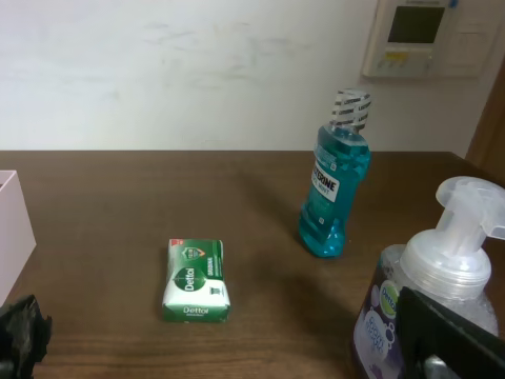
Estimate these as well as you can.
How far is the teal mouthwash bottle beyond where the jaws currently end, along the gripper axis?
Approx. 24.4 centimeters.
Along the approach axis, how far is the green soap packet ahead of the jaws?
Approx. 14.7 centimeters.
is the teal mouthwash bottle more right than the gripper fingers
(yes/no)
Yes.
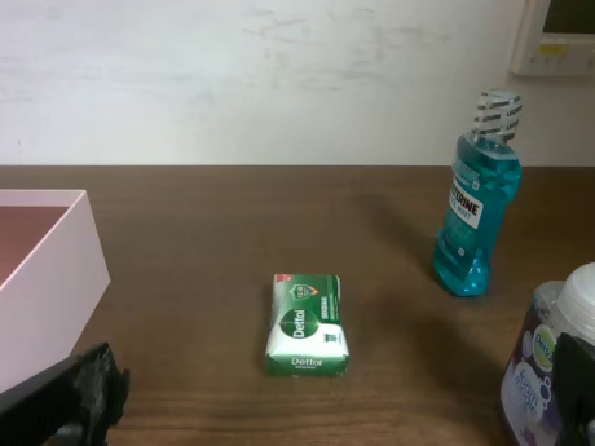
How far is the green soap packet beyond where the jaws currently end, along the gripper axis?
Approx. 14.7 centimeters.
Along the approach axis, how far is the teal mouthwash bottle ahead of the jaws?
Approx. 24.2 centimeters.
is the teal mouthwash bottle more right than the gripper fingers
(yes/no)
Yes.
